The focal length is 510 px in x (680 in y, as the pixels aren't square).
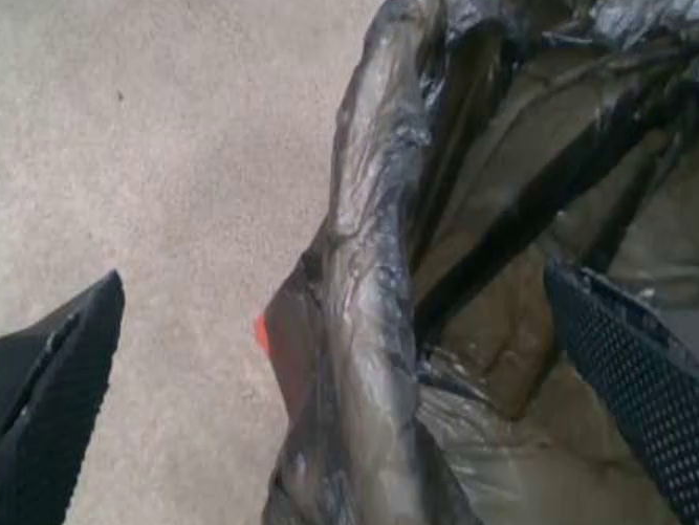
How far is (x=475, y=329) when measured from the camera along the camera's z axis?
0.380 meters

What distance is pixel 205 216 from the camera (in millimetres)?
418

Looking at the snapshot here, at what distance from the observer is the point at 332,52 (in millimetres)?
532

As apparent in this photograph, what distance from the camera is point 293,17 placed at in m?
0.533

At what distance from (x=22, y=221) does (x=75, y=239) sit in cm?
4.3

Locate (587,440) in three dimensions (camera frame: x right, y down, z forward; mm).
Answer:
(162, 92, 372)

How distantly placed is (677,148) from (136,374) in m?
0.323

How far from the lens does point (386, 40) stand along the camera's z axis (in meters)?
0.142

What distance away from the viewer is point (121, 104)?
1.442 ft

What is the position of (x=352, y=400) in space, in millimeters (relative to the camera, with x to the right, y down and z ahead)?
(0, 21, 105)

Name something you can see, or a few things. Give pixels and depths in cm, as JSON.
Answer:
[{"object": "dark liner bag", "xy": [373, 226], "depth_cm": 11.7}]

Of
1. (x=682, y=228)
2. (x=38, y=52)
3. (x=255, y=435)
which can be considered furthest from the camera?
(x=38, y=52)

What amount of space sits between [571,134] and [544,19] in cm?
6.0

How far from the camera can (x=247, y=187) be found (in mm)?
442

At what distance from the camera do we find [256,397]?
360 millimetres

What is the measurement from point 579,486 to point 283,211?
27.2 centimetres

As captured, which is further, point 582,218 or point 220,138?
point 220,138

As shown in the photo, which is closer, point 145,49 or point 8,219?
point 8,219
